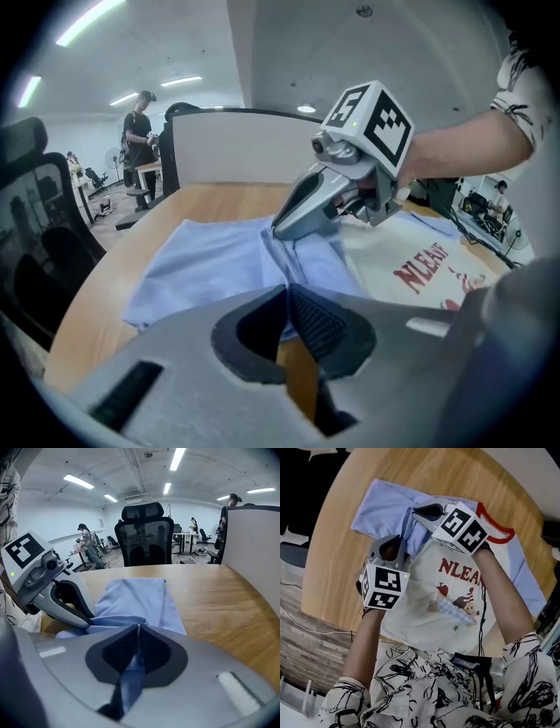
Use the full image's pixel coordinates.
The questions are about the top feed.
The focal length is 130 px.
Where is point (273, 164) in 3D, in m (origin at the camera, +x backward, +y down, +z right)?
(-0.446, -0.203, -0.040)

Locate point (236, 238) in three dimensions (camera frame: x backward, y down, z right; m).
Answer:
(-0.163, 0.022, -0.061)

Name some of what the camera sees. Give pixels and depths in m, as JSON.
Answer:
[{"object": "partition", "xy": [235, 148], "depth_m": 0.391}]

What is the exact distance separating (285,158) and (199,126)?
1.010ft

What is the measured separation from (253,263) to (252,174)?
15.20 inches

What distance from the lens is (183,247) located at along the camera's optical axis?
138 millimetres

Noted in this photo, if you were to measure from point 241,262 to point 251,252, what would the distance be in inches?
0.68

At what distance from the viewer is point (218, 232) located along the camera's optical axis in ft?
0.549

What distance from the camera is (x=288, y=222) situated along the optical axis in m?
0.150

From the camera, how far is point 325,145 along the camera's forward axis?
0.453 feet

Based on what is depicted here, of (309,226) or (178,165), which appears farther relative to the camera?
(178,165)

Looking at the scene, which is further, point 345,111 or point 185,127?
point 185,127

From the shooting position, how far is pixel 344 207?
0.145 meters

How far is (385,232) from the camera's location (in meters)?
0.220

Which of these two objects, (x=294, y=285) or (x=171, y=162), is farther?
(x=171, y=162)

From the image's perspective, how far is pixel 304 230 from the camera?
0.153 metres

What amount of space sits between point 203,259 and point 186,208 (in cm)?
17.8

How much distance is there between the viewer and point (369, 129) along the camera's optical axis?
0.273 feet
